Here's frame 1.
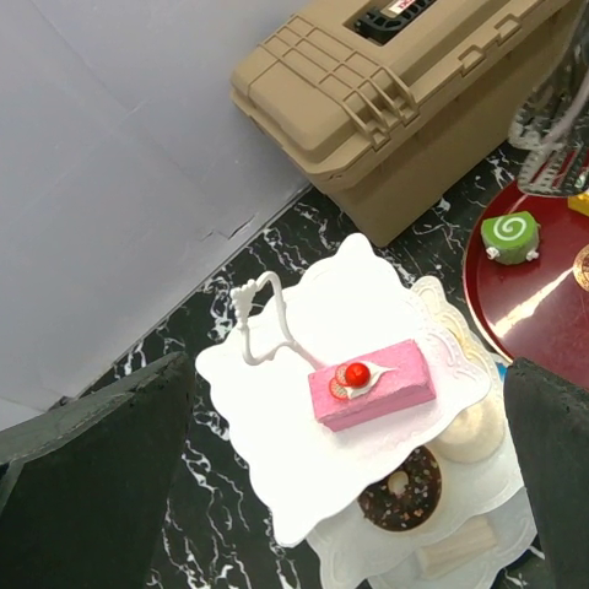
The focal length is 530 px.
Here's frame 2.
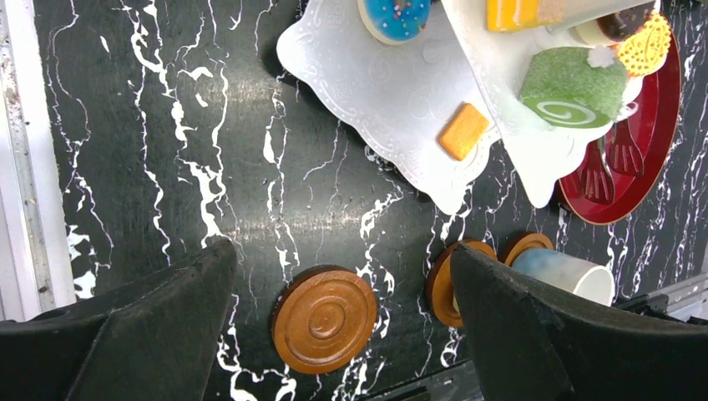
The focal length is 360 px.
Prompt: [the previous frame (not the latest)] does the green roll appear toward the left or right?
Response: right

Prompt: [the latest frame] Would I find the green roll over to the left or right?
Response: right

